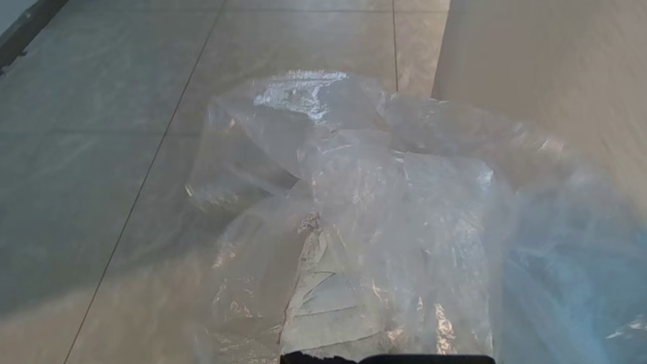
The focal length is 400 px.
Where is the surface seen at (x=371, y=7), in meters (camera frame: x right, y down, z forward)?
(0.166, -0.607, 1.417)

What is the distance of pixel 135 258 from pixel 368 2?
3.732 feet

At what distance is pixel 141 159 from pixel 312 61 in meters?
0.563

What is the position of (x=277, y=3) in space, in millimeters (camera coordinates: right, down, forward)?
(-164, -638, 1460)

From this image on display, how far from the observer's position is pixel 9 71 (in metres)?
1.265

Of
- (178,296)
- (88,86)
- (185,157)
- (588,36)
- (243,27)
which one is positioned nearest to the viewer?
(588,36)

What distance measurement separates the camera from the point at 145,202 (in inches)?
36.73

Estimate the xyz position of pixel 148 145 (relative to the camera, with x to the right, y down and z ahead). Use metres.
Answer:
(-0.449, -0.092, 1.045)

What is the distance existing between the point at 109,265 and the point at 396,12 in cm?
115.7

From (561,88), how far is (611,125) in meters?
0.074

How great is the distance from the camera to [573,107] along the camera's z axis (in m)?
0.290

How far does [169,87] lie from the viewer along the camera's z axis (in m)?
1.188

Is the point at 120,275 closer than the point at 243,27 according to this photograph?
Yes

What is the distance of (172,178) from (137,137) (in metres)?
0.190

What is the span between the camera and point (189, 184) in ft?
3.159

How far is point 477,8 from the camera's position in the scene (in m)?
0.544

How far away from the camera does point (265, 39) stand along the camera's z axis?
1322 mm

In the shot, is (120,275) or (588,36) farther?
(120,275)

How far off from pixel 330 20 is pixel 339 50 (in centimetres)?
17.8

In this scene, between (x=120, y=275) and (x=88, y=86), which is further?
(x=88, y=86)

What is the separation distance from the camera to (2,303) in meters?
0.796

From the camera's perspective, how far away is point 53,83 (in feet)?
4.008

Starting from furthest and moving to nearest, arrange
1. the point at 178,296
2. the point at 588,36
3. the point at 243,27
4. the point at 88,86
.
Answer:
the point at 243,27 > the point at 88,86 > the point at 178,296 > the point at 588,36
